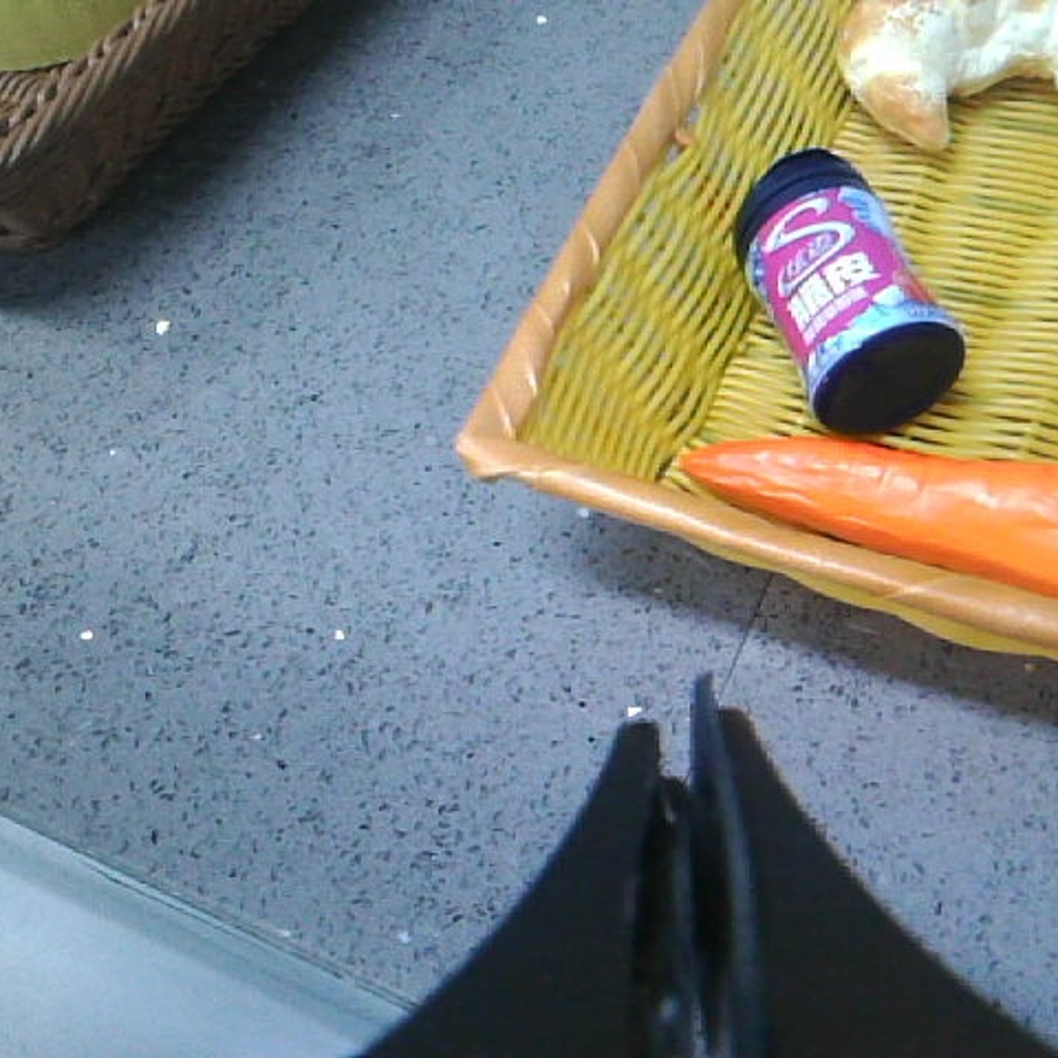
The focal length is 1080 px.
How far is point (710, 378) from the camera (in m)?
0.346
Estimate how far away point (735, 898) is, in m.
0.079
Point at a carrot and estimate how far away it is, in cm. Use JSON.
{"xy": [959, 519], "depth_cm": 28.4}
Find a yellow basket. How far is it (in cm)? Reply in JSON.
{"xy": [609, 245], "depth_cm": 31.4}
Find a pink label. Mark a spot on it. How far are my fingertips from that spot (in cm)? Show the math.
Where the fingertips would meet: pixel (693, 801), depth ≈ 11.7 cm
Pink label: pixel (849, 289), depth ≈ 30.9 cm
Ahead = object depth - fingertip depth = 30.9 - 11.7 = 19.2 cm
Right of the fingertips ≈ 4.9 cm
Down from the fingertips ≈ -9.3 cm
Straight-line distance = √(ahead² + right² + down²) = √(19.2² + 4.9² + (-9.3)²) = 21.9 cm
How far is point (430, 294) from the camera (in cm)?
38.9
